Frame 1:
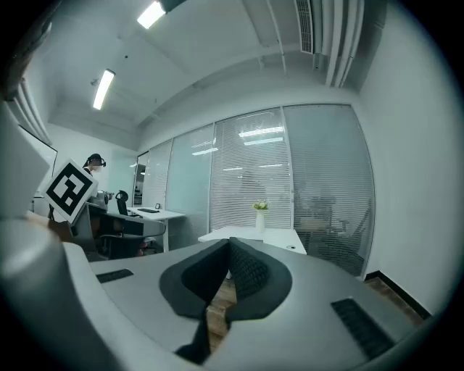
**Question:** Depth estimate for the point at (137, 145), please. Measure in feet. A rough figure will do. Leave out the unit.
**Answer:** 9

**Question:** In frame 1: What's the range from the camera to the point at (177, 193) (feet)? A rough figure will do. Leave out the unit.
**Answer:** 6

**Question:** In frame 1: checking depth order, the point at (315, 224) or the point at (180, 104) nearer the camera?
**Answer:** point at (315, 224)

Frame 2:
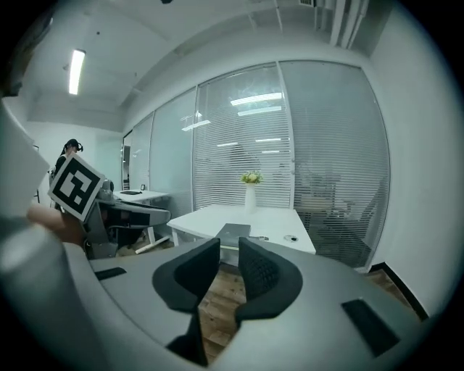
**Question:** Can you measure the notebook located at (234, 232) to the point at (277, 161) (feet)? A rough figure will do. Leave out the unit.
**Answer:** 2

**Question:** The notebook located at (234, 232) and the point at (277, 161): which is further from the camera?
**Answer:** point at (277, 161)

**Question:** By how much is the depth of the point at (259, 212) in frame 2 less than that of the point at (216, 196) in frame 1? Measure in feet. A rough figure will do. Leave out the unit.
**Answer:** 2

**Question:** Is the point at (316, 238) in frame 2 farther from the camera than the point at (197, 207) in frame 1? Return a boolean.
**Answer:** false

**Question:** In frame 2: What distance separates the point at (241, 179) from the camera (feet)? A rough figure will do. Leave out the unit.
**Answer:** 3

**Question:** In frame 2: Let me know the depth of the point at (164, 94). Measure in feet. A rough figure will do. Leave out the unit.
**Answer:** 5

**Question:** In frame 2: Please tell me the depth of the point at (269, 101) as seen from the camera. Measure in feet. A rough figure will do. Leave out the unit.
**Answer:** 3

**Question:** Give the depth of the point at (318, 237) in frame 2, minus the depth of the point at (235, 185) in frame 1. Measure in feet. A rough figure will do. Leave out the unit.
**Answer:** -2

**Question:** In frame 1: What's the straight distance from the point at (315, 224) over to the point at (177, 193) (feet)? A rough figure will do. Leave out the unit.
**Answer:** 7

